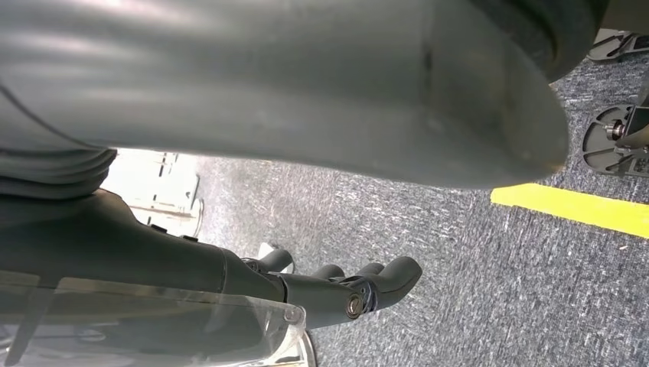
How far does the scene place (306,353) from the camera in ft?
3.87

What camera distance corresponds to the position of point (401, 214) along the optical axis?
3.066 ft

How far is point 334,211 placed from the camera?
1240mm

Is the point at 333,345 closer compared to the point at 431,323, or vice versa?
the point at 431,323

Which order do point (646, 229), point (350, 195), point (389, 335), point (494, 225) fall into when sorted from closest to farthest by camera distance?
point (646, 229), point (494, 225), point (389, 335), point (350, 195)

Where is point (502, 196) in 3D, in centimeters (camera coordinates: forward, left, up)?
(68.7, -37.6, -1.8)

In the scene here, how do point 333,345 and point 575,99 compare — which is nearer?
point 575,99

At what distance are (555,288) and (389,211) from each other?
473 millimetres

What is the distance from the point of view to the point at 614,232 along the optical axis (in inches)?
20.33

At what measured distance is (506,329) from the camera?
2.036 feet

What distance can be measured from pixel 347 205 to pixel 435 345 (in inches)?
21.70

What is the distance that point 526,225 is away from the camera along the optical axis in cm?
63.1

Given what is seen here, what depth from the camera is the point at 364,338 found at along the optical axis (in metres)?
0.95

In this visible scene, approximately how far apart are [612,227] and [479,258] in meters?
0.24

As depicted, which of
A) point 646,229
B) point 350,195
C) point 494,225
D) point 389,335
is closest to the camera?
point 646,229

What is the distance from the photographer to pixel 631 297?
48.5cm

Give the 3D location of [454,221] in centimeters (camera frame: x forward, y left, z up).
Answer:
(77.5, -31.1, -8.0)

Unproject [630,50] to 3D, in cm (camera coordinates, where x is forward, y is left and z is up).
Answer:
(54.0, -50.6, 22.6)

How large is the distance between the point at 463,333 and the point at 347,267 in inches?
18.16

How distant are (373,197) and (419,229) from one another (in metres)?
0.23

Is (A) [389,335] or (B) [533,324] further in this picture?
(A) [389,335]

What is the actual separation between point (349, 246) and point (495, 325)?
1.764 ft

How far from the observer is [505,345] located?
2.014 ft
